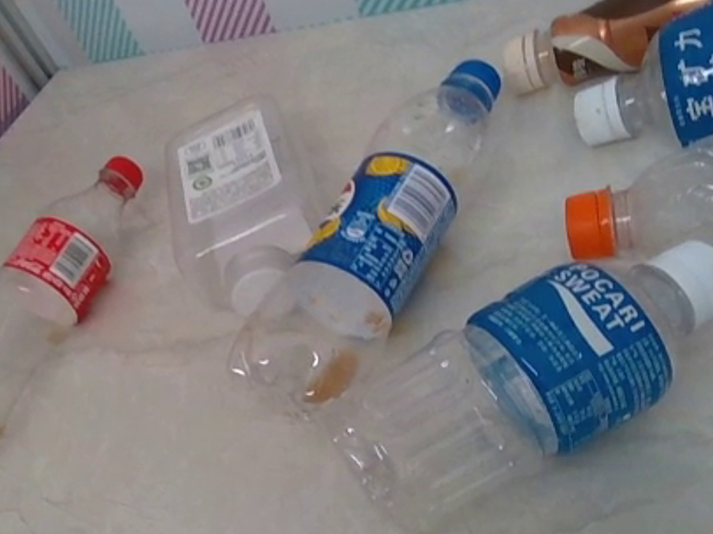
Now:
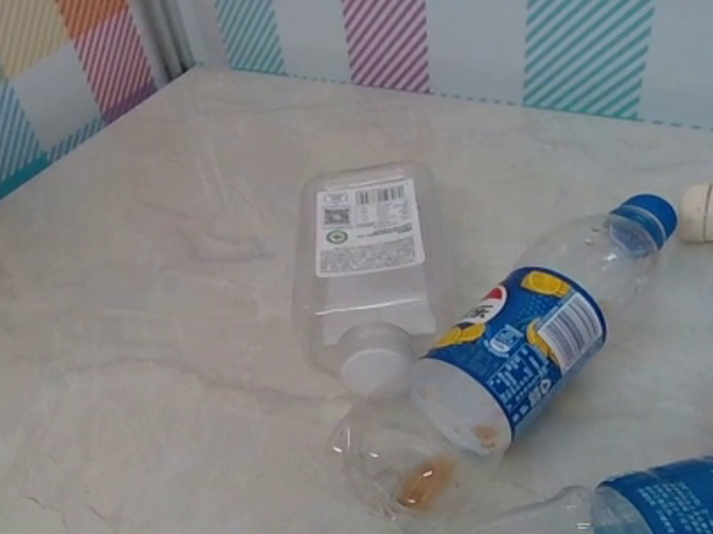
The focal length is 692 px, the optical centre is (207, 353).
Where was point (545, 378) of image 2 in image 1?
[405, 250]
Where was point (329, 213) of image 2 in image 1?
[191, 164]
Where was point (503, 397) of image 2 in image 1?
[369, 277]
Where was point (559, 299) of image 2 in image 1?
[400, 175]
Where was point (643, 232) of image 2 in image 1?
[470, 96]
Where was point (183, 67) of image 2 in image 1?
[48, 75]
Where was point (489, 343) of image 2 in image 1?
[345, 232]
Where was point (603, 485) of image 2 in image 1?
[467, 325]
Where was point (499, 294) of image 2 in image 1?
[349, 187]
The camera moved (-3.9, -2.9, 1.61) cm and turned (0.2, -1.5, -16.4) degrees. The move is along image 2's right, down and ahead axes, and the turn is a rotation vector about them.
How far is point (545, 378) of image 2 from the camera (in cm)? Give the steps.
Same point in image 1: (405, 250)
Lens distortion: small
Without the rotation = (405, 250) rotated by (-0.2, 1.5, 16.4) degrees = (445, 315)
Disparity in x = 445 - 545 = -100 px
Pixels from centre = 445 - 207 = 238 px
Depth = (focal length * move right - pixels from centre * move ahead) / disparity = (692 * (-3.9) - 238 * 1.61) / (-100) = (-2698.8 - 383.18) / (-100) = -3081.98 / (-100) = 30.8 cm
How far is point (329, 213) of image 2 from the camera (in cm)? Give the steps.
Same point in image 1: (191, 164)
Lens distortion: small
Without the rotation = (191, 164) rotated by (-0.2, 1.5, 16.4) degrees = (263, 172)
Disparity in x = 263 - 329 = -66 px
Pixels from centre = 263 - 207 = 56 px
Depth = (focal length * move right - pixels from centre * move ahead) / disparity = (692 * (-3.9) - 56 * 1.61) / (-66) = (-2698.8 - 90.16) / (-66) = -2788.96 / (-66) = 42.3 cm
